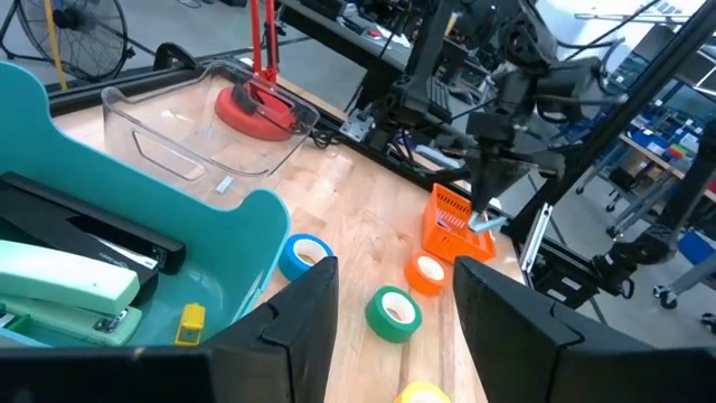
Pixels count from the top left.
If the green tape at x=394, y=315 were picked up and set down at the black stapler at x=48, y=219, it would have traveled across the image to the left.
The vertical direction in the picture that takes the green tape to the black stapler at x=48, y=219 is up.
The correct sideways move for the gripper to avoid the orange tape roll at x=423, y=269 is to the left.
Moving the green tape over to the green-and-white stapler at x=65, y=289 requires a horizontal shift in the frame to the left.
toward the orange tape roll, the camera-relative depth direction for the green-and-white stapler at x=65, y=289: farther
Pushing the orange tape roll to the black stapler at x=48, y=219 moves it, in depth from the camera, closer
